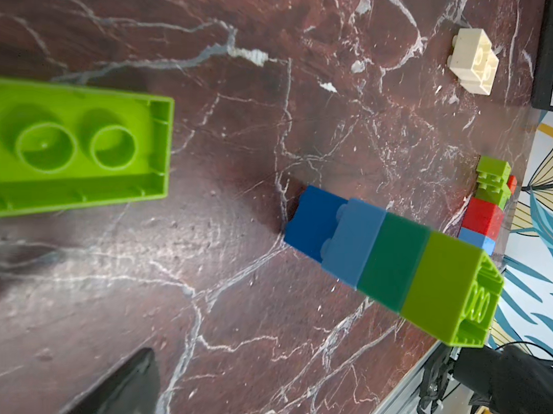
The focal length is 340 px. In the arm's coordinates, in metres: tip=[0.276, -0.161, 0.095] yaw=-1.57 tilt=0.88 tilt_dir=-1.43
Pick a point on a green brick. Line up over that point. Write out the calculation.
Green brick: pixel (401, 240)
Where the gripper would land: (181, 251)
Error right in the image ≈ 0.050 m
Error up in the image ≈ 0.010 m
Image right, in the arm's axes = (cos(yaw), sin(yaw)) = (cos(-1.57), sin(-1.57)) = (0.001, -1.000)
Image up, in the arm's axes = (-sin(yaw), cos(yaw)) = (1.000, 0.001)
Move = error right × image right + error up × image up = 0.050 × (0.001, -1.000) + 0.010 × (1.000, 0.001) = (0.010, -0.050) m
Goal = tip + move = (0.276, -0.161) + (0.010, -0.050) = (0.286, -0.211) m
Length of the move = √(0.010² + (-0.050)²) = 0.051 m
Lined up before the move (within 0.02 m)? 0.051 ≥ 0.02, so no
